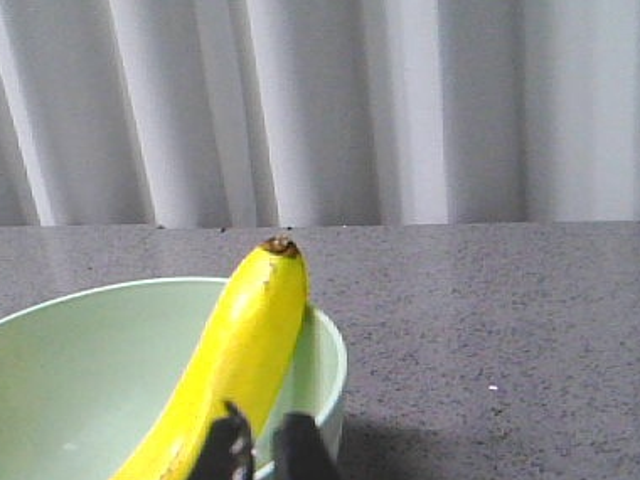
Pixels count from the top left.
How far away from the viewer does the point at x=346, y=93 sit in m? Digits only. 0.707
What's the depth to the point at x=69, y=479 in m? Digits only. 0.390
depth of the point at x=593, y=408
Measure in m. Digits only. 0.441
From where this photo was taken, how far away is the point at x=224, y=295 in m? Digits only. 0.364
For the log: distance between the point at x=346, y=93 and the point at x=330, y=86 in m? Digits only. 0.014
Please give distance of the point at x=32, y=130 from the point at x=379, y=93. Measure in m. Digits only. 0.340
